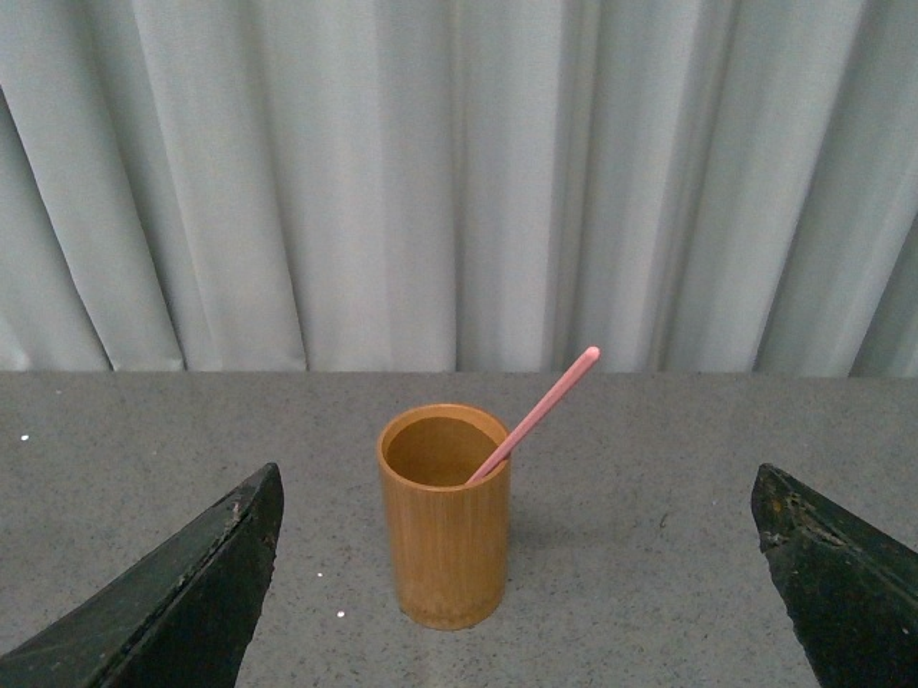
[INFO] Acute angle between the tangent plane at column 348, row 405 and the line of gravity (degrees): 90 deg
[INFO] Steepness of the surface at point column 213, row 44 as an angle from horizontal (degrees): 88 deg
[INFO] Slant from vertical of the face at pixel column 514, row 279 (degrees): 0 deg
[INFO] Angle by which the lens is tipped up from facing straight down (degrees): 60 deg
